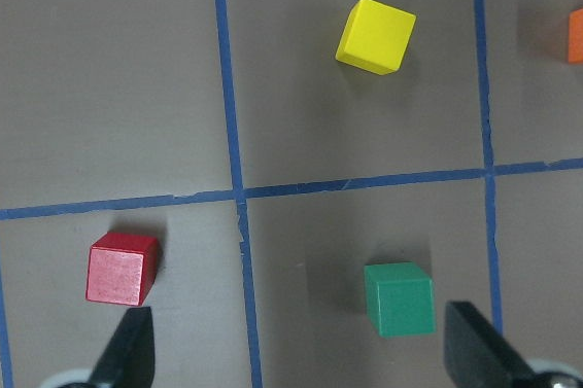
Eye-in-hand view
the green block located at (398, 288) width (real) (cm):
5.8
the yellow cube located at (377, 29) range from camera (cm):
40.0
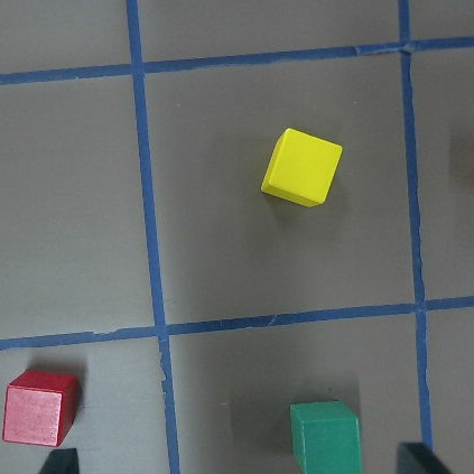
the yellow cube located at (304, 161) width (real) (cm):
5.3
the red block located at (42, 398) range from camera (cm):
42.8
